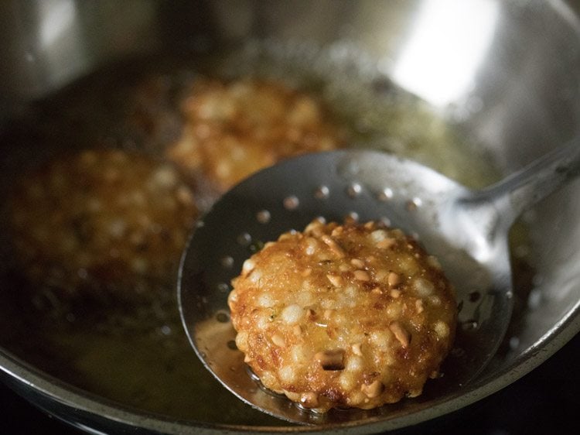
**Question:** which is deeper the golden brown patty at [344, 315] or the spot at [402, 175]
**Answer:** the spot at [402, 175]

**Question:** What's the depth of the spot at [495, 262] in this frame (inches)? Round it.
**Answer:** 15 inches

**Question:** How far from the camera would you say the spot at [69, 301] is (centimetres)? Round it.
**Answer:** 42 centimetres

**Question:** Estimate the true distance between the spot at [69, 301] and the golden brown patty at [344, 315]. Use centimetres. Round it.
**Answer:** 14 centimetres

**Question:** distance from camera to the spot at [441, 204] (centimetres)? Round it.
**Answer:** 39 centimetres

